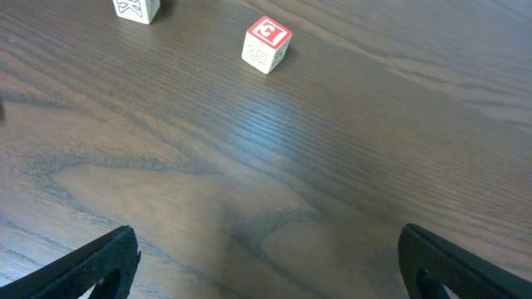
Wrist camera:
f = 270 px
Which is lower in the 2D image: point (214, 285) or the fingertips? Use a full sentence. In the 2D image, point (214, 285) appears lower than the fingertips.
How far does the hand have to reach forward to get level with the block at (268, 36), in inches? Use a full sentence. Ignoring sideways offset, the block at (268, 36) is ahead of the fingertips along the tool axis by 6.6 in.
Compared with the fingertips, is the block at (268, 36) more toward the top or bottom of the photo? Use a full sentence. The block at (268, 36) is closer to the top edge than the fingertips.
